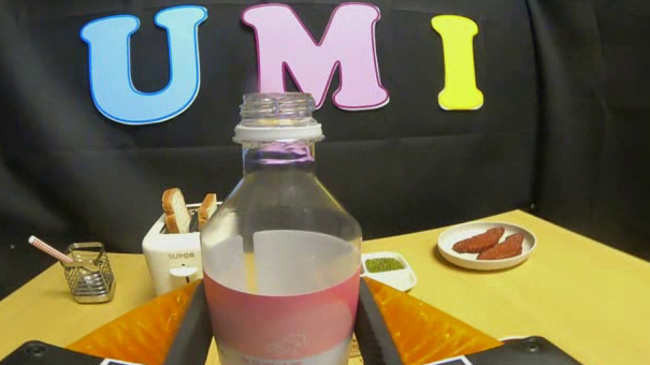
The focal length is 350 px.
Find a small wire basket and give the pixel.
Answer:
(89, 272)

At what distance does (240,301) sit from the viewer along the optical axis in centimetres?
11.1

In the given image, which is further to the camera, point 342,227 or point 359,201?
point 359,201

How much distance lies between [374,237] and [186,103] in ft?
1.978

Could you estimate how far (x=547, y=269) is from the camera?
1.812 feet

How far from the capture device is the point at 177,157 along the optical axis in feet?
2.380

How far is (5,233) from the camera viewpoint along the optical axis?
0.616 metres

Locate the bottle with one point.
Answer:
(282, 295)

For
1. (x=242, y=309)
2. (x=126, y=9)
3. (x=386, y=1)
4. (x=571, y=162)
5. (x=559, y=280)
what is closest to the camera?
(x=242, y=309)

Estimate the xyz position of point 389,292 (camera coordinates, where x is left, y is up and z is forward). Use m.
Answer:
(-0.026, -0.051, 0.135)

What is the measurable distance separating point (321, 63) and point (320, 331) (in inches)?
30.32

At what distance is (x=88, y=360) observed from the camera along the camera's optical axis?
66 mm

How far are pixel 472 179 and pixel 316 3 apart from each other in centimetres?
72.1

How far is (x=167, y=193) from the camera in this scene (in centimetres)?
49.9

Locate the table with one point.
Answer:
(592, 306)

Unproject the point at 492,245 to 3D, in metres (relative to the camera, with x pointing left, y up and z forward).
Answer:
(-0.351, -0.160, 0.672)

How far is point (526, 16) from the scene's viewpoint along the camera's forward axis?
3.284 feet

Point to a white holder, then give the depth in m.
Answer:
[173,252], 0.418 m

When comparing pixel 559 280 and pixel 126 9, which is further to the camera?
pixel 126 9

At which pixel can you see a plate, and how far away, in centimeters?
(486, 246), 66.9 centimeters

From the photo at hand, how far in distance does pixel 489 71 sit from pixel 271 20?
27.10 inches

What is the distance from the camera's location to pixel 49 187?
64.0cm
